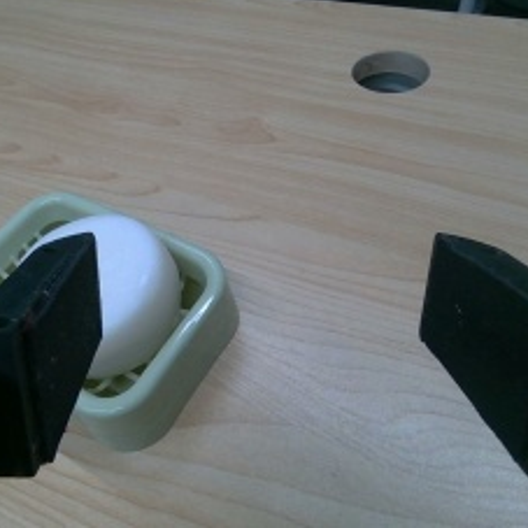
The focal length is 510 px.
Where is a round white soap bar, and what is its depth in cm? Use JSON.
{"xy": [136, 266], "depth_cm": 19.3}
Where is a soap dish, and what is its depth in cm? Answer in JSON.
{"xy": [129, 405], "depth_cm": 18.1}
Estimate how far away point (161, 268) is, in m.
0.196
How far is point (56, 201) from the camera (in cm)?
25.8
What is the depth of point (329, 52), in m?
0.361
